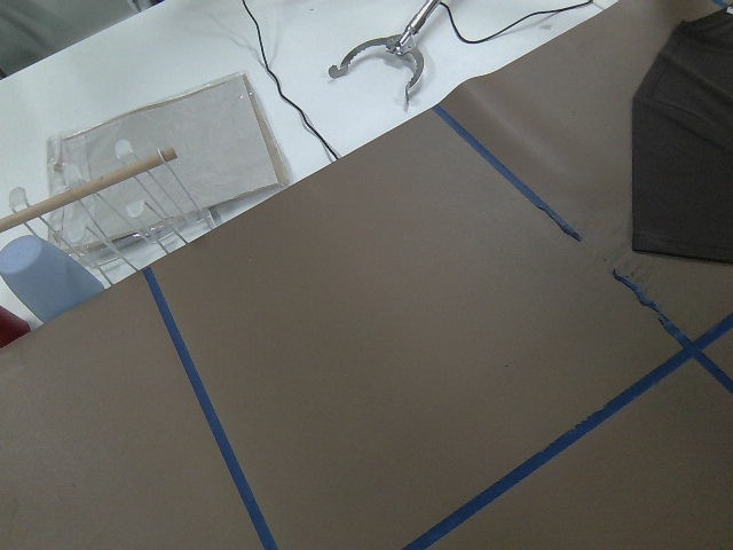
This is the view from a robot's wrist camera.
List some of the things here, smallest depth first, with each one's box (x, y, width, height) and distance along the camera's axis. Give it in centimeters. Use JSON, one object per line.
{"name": "blue plastic cup", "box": [0, 235, 104, 87], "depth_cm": 59.1}
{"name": "black t-shirt", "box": [632, 10, 101, 252], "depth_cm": 60.8}
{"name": "red cup", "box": [0, 307, 30, 40], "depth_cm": 63.4}
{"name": "clear plastic package", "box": [47, 73, 243, 209], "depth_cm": 82.1}
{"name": "metal claw tool", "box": [329, 0, 111, 104], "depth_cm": 87.1}

